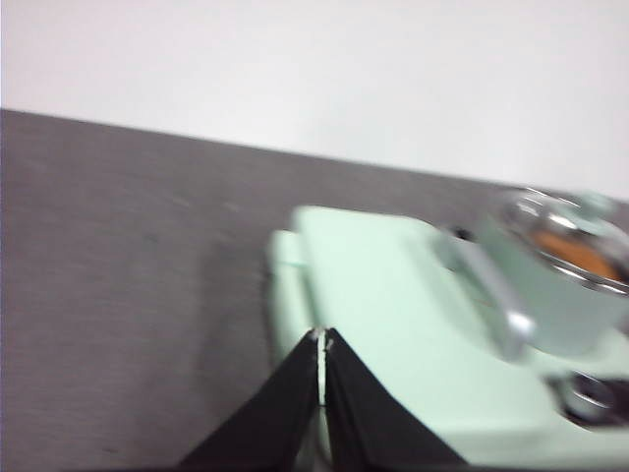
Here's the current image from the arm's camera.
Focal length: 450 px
Can you measure pixel [290, 314] to pixel [264, 283] (centimeters)? Digits only. Answer: 13.2
What's nearer the camera in this picture, pixel [343, 398] or pixel [80, 51]? Answer: pixel [343, 398]
Is it pixel [548, 393] or pixel [264, 283] that's farther from the camera? Answer: pixel [264, 283]
Which one's further back, pixel [290, 314] or pixel [165, 38]? Answer: pixel [165, 38]
Where along the depth axis is pixel [262, 93], counting from the camera (centimeters)? Digits only. Answer: 71.2
